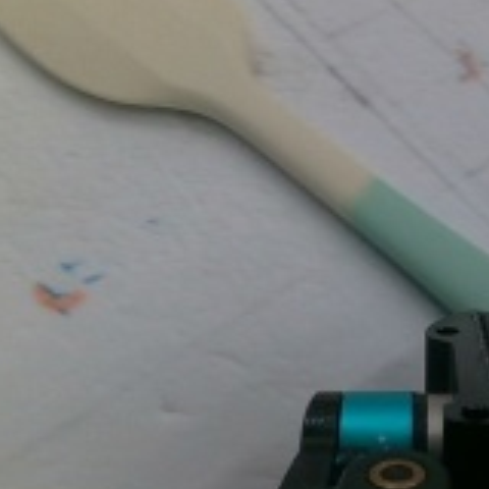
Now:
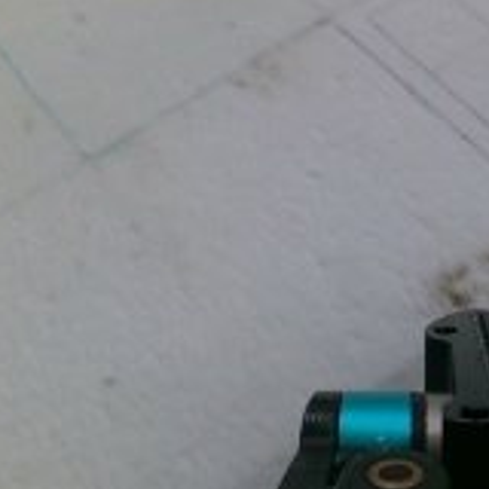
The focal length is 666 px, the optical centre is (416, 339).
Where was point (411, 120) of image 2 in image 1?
out of view
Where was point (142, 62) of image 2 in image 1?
out of view
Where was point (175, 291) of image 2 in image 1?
out of view
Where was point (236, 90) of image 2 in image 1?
out of view
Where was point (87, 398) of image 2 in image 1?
out of view
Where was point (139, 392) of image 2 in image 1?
out of view
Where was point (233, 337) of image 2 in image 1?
out of view
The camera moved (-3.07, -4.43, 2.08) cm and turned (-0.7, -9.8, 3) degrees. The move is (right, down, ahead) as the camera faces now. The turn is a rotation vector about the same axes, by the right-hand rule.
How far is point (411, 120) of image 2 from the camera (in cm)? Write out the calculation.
Same point in image 1: out of view, so can't triangulate
Depth ≈ 14.2 cm
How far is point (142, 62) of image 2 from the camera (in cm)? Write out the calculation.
Same point in image 1: out of view, so can't triangulate
Depth ≈ 15.3 cm
